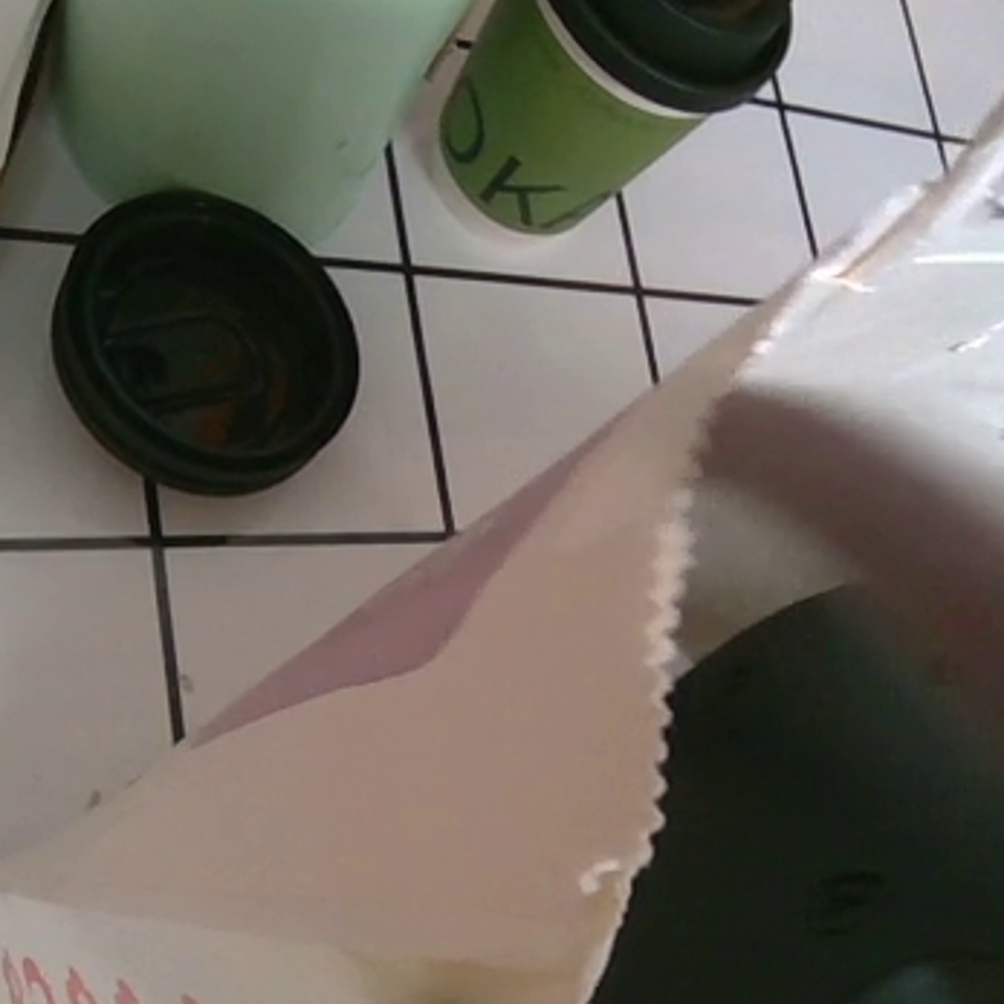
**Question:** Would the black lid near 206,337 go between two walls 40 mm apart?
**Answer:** no

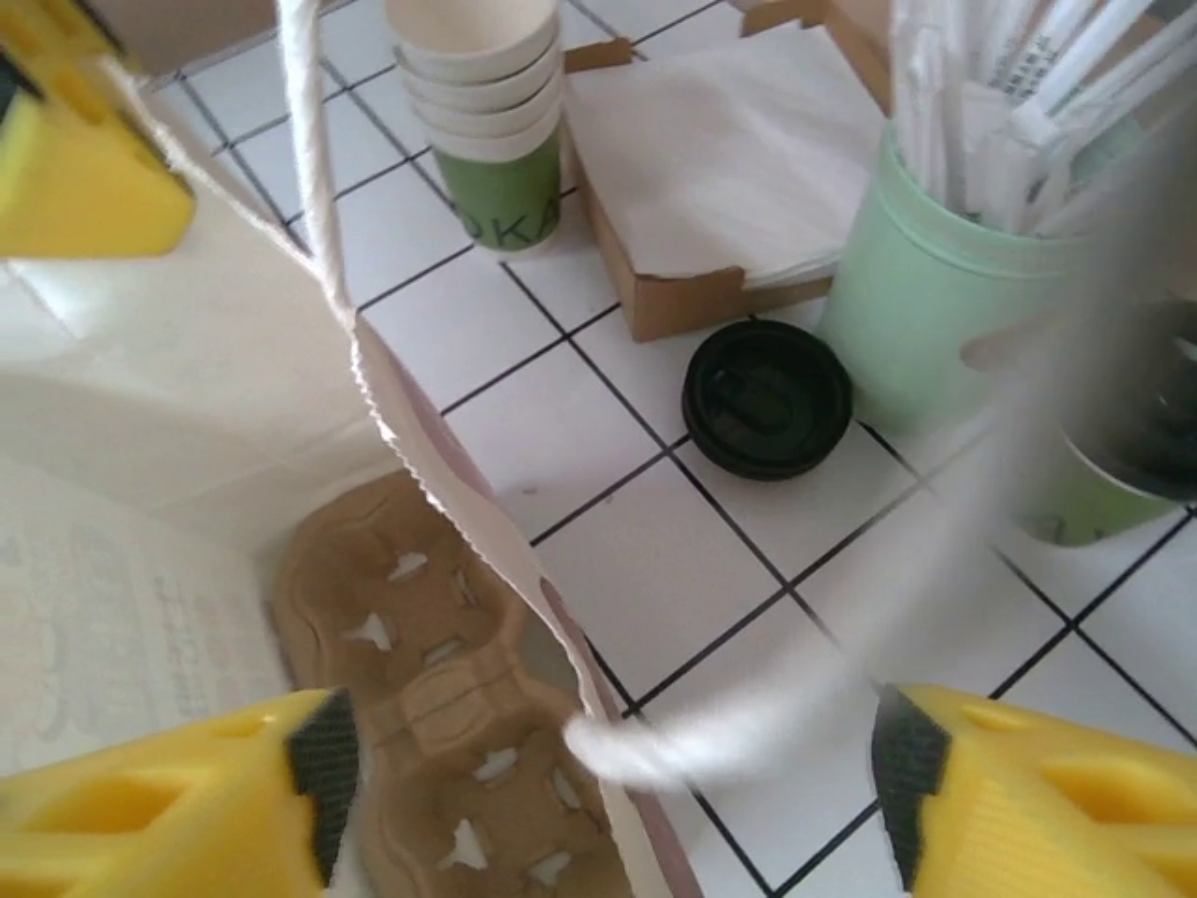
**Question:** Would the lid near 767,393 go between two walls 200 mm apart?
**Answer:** yes

